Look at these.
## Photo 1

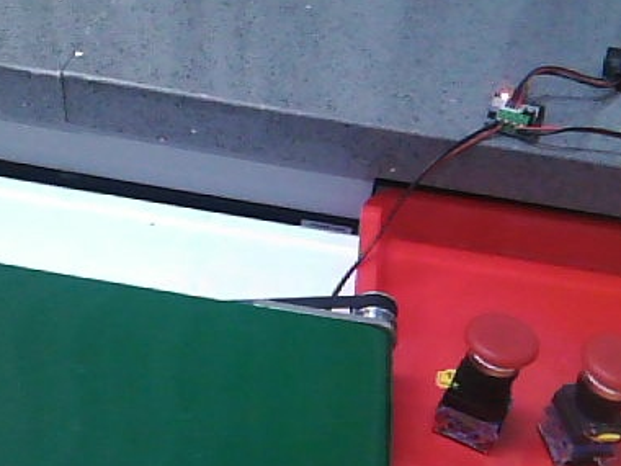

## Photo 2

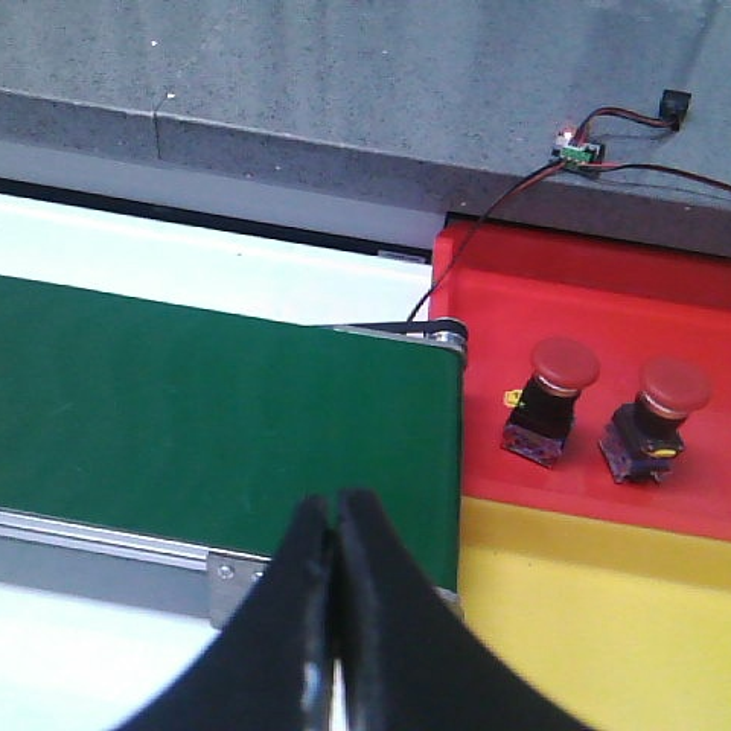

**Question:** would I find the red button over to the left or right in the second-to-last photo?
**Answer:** right

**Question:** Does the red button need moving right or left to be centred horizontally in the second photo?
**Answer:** left

